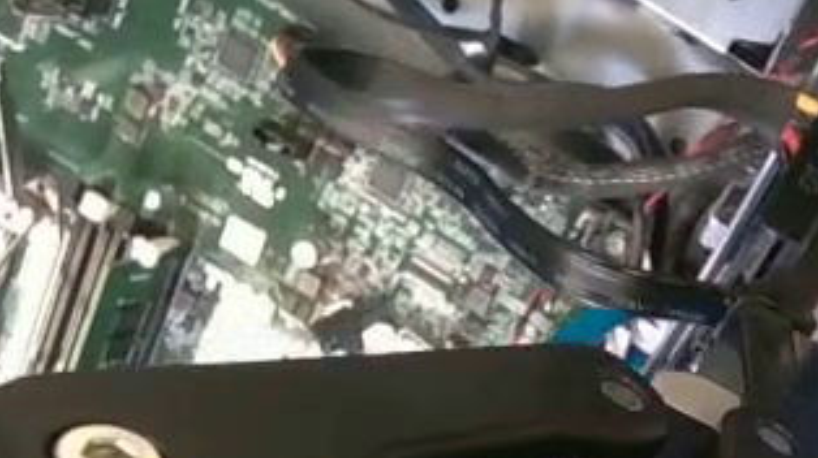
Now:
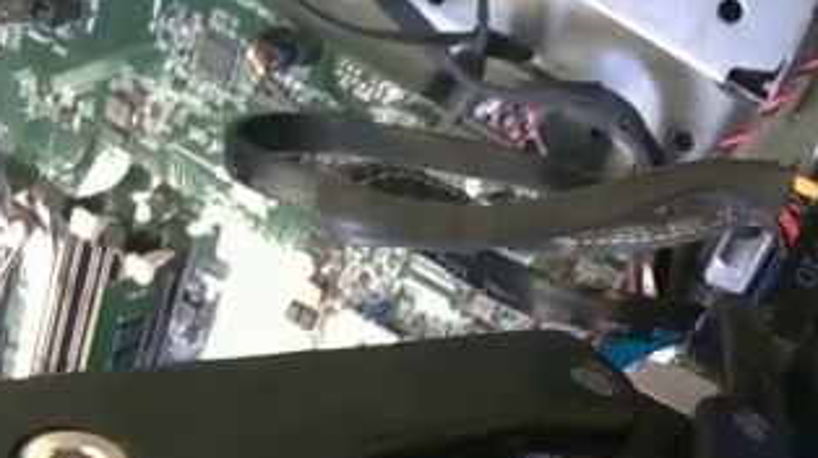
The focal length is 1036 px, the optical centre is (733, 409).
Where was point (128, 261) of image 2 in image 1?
[135, 244]
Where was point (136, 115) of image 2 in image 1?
[154, 108]
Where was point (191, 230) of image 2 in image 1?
[198, 218]
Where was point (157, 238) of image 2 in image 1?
[163, 226]
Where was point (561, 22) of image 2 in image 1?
[567, 31]
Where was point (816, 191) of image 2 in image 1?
[817, 107]
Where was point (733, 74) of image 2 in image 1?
[733, 46]
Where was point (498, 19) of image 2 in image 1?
[508, 27]
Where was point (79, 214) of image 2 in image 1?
[90, 198]
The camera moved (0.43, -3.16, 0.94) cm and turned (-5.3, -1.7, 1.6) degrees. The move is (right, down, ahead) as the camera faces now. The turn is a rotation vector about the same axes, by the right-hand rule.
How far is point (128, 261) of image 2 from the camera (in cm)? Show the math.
Match in image 1: (135, 244)
Lens distortion: small
Without the rotation = (135, 244) rotated by (5.3, 1.7, -1.6) degrees = (159, 164)
Shift in y = 164 - 261 = -97 px
Pixels from centre = 164 - 409 = -245 px
Depth = (focal length * move down - pixels from centre * move ahead) / shift = (1036 * (-3.16) - (-245) * 0.94) / (-97) = (-3273.76 - (-230.3)) / (-97) = -3043.46 / (-97) = 31.4 cm
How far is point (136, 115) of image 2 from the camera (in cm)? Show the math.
Match in image 1: (154, 108)
Lens distortion: small
Without the rotation = (154, 108) rotated by (5.3, 1.7, -1.6) degrees = (167, 23)
Shift in y = 23 - 115 = -92 px
Pixels from centre = 23 - 409 = -386 px
Depth = (focal length * move down - pixels from centre * move ahead) / shift = (1036 * (-3.16) - (-386) * 0.94) / (-92) = (-3273.76 - (-362.84)) / (-92) = -2910.92 / (-92) = 31.6 cm
